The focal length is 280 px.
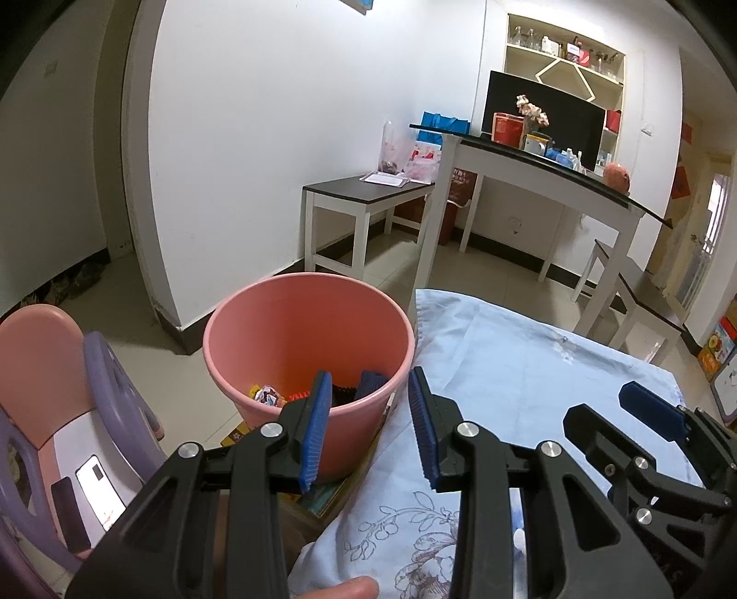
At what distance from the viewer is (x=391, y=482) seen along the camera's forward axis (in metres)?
0.193

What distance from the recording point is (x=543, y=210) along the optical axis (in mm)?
1585

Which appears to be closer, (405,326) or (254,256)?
(405,326)

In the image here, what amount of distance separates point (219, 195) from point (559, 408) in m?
0.965

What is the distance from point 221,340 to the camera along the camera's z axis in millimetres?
285

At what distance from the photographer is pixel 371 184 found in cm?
125.7

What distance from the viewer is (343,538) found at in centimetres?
15.6

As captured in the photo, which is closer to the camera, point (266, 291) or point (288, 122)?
point (266, 291)

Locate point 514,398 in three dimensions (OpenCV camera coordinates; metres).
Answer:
(0.166, 0.108, 0.283)

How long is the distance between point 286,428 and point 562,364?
394mm

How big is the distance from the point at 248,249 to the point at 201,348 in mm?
400

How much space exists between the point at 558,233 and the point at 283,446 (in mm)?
2062

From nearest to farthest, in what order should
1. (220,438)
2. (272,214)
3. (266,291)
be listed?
1. (266,291)
2. (220,438)
3. (272,214)

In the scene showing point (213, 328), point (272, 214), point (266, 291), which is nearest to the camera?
point (213, 328)

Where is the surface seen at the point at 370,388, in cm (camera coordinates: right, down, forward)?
(0.1, 11.0, 36.1)

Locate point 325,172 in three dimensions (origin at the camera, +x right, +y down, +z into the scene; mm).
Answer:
(-195, -588, 1167)

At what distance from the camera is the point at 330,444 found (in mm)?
255

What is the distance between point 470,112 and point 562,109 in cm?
66.2

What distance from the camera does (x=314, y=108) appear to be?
0.917 metres

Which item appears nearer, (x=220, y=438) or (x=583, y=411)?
(x=583, y=411)

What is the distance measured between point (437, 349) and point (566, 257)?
1879 mm

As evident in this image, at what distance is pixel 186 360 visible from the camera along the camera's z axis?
0.829m

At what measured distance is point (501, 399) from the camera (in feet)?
0.918
